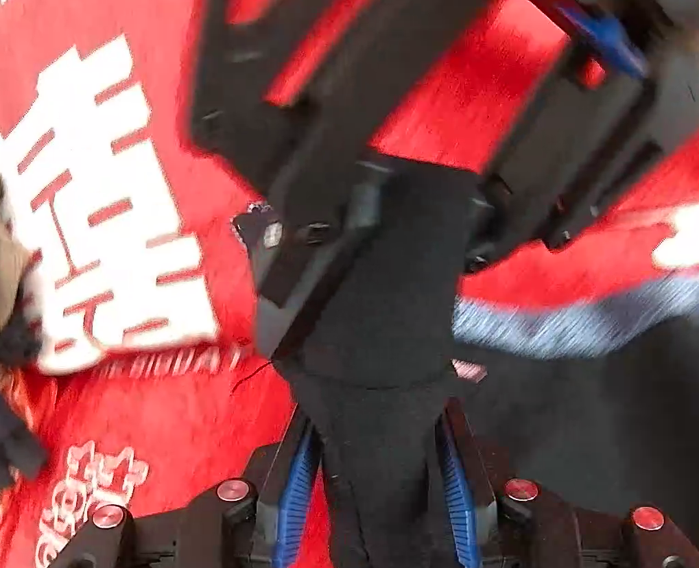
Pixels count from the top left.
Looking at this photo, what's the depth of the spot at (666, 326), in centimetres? Estimated at 19.9 cm.
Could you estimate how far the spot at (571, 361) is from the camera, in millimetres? Close to 225 mm.
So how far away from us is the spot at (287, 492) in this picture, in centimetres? Around 7.7 cm.
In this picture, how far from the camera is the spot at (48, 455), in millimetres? It's 398 mm away.
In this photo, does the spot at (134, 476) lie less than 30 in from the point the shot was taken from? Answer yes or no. yes
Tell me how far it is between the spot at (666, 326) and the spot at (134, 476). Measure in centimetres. About 44.3 cm apart.
